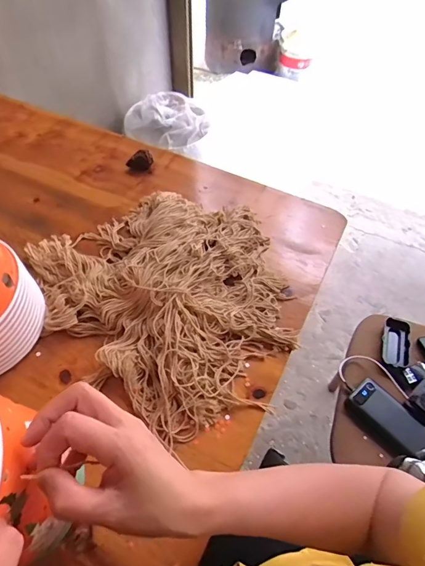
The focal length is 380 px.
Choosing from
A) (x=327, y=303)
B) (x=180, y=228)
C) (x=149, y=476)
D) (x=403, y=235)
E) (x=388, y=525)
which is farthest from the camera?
(x=403, y=235)

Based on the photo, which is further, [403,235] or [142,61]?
[403,235]

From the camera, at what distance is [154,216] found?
53.8 centimetres

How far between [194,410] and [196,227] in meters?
0.247

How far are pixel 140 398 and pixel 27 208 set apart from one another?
1.213ft

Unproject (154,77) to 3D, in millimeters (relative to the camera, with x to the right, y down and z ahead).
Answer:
(-215, -770, 1426)

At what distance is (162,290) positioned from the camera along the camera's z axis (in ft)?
1.514

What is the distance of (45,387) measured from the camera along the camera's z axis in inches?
17.25

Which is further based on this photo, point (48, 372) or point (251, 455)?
point (251, 455)

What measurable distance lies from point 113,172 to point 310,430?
0.876m

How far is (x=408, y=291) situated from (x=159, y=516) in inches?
52.18

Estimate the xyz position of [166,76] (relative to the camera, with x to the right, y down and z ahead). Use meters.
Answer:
(-0.180, -0.813, 1.501)

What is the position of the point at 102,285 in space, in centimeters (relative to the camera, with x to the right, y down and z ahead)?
(-13.9, 0.4, 48.4)

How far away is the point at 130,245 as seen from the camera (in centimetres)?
54.3

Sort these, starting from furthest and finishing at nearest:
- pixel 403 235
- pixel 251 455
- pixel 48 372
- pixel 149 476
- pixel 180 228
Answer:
1. pixel 403 235
2. pixel 251 455
3. pixel 180 228
4. pixel 48 372
5. pixel 149 476

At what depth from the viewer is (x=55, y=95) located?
3.333 ft

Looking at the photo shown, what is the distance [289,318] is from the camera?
0.500 m

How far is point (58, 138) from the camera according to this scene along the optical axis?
0.703 meters

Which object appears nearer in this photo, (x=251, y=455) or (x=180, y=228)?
(x=180, y=228)

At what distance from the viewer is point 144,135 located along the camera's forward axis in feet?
3.989

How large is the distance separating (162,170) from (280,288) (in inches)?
12.13

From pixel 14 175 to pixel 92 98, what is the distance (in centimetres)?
66.0

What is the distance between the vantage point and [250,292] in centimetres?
49.7
